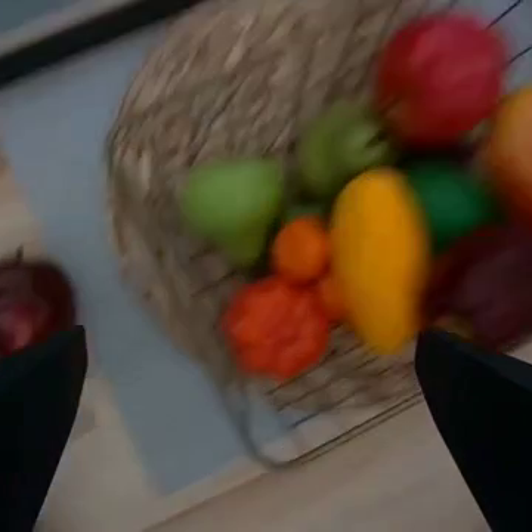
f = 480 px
If a scanner read the photo column by column starting from the right, which would it reach first: the orange fruit @ (299,246) or the dark red apple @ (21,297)?
The orange fruit
Which direction, right or left, would you tug the dark red apple to get it farther from the middle of the image?
Left
